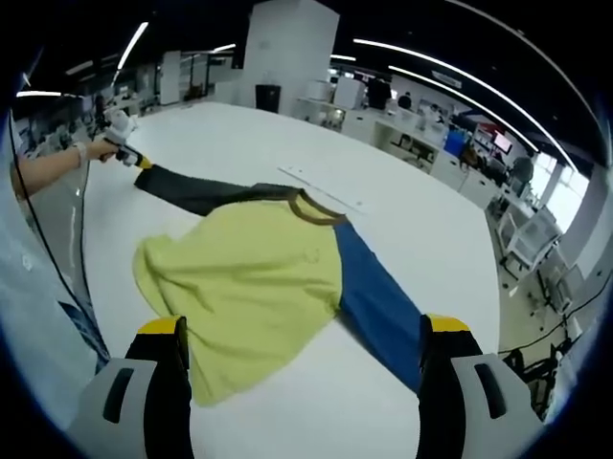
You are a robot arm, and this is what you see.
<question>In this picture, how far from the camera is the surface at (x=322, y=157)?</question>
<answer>700 millimeters</answer>
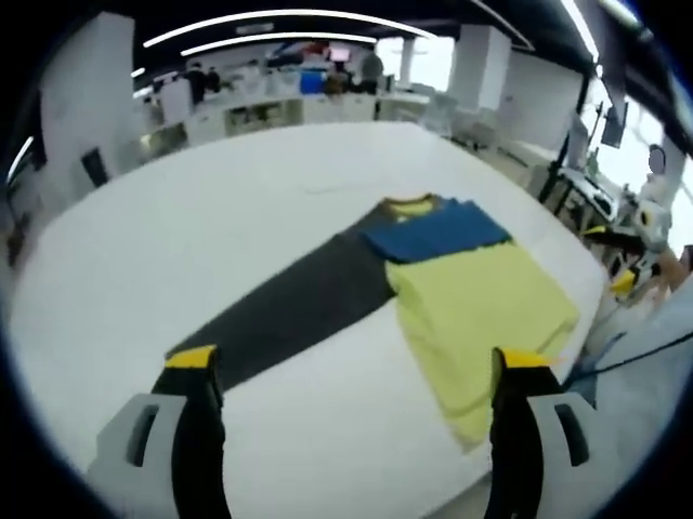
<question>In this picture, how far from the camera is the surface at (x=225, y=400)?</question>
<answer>185 millimeters</answer>
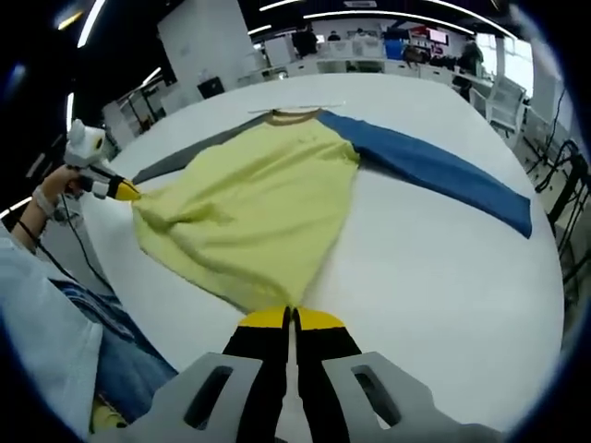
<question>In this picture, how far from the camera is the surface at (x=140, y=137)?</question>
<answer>1237 millimeters</answer>
